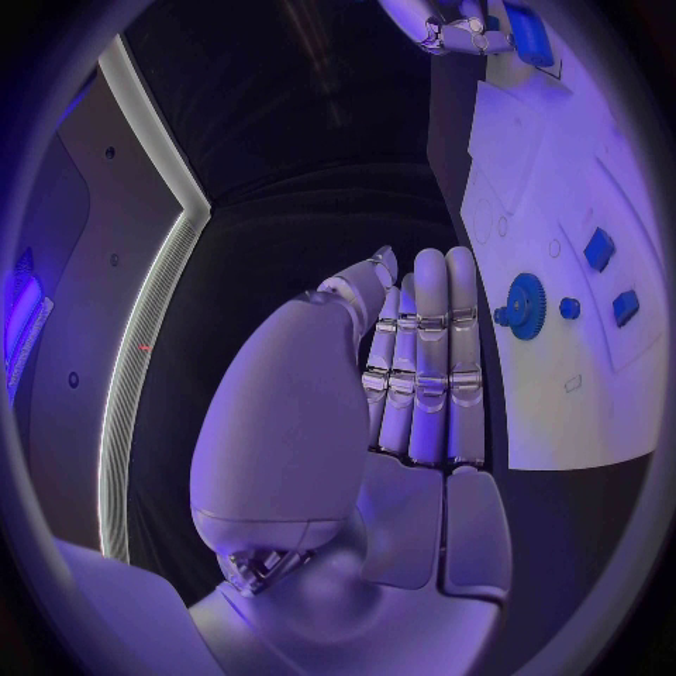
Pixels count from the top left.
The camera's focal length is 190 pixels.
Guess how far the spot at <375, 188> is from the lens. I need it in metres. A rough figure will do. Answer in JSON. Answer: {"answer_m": 0.76}
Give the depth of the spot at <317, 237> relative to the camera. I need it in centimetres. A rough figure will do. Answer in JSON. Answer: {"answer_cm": 75}
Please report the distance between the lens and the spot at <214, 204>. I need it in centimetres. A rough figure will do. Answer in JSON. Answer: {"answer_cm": 137}
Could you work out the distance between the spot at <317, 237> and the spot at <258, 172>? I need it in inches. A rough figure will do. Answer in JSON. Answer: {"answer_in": 34}
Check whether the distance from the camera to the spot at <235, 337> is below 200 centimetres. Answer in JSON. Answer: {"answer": true}
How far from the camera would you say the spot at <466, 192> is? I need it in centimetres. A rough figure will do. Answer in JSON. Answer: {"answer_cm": 28}
